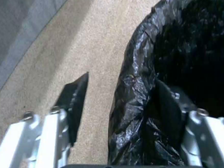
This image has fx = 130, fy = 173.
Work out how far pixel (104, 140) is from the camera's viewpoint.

325 mm, roughly.

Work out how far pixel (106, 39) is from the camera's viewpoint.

418 mm, roughly.

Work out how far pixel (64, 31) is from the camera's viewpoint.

431 mm, roughly.

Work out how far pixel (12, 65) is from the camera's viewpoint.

378 mm, roughly.

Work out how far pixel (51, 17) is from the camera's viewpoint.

445 mm, roughly.

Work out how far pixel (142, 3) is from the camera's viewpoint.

469 mm, roughly.

